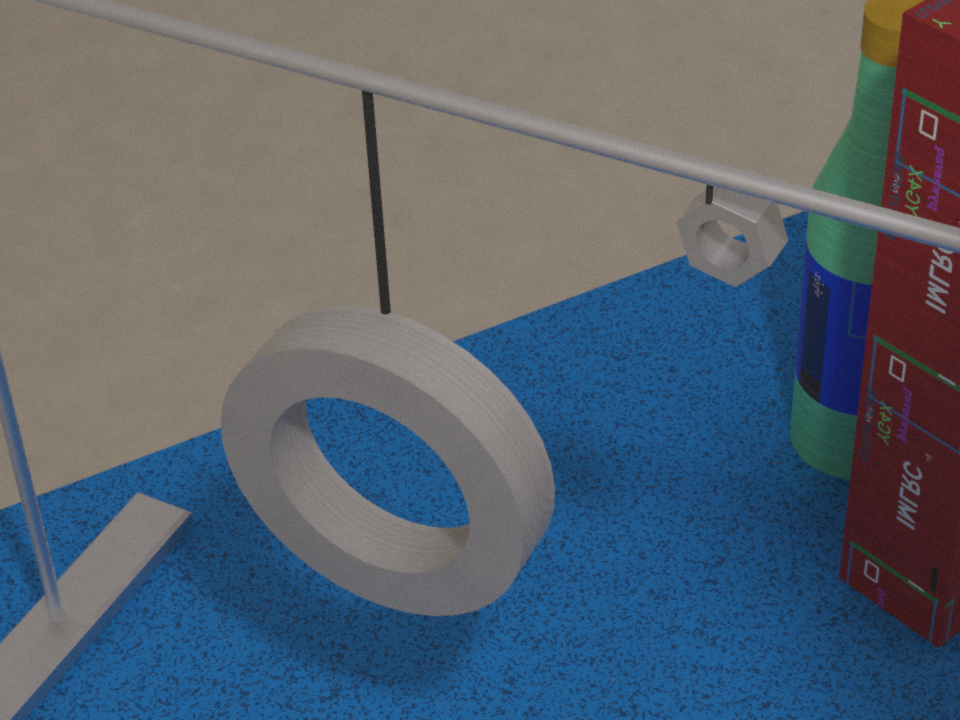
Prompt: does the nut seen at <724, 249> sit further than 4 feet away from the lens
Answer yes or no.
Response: No.

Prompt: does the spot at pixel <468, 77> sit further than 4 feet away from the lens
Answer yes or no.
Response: Yes.

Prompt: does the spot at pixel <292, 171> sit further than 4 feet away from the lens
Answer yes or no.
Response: Yes.

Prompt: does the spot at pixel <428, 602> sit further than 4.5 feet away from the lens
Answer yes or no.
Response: No.

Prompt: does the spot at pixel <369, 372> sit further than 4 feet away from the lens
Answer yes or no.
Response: No.

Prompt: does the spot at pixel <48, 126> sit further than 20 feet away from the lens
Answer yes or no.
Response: No.

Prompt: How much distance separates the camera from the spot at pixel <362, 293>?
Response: Around 8.0 feet.

